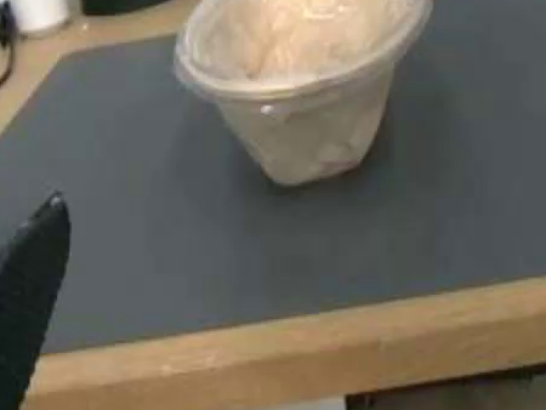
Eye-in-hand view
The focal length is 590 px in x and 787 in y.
Which one is more in the foreground, the spot at (x=180, y=360) or the spot at (x=280, y=245)?
=> The spot at (x=180, y=360).
Distance of the spot at (x=425, y=113) from the lens? A rough figure will do.
=> 37 centimeters.
What distance is the spot at (x=475, y=7) from the camera at? A rough figure will do.
=> 51 centimeters.
If you stretched a string from the spot at (x=176, y=142) straight to the spot at (x=130, y=353), how long would it be? A rough figure will do.
=> 17 centimeters.
At what distance from the camera does the spot at (x=114, y=130) appear? A rough figure will do.
=> 42 centimeters.
